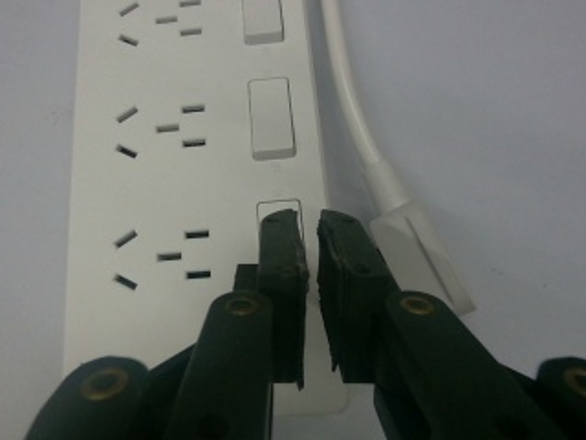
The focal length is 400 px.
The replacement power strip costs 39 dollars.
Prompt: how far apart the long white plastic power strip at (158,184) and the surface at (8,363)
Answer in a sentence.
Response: The vector from the long white plastic power strip at (158,184) to the surface at (8,363) has a length of 8.9 centimetres.

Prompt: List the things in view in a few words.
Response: Power strip, white cable, gripper jaws

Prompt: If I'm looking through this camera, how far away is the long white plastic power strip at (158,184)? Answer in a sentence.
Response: In camera coordinates, the long white plastic power strip at (158,184) has a depth of 12.9 centimetres.

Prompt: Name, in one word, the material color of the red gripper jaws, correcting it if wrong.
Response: Black

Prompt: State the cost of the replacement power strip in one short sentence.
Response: The replacement power strip costs 39 dollars.

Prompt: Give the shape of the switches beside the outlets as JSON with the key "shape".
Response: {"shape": "rectangular"}

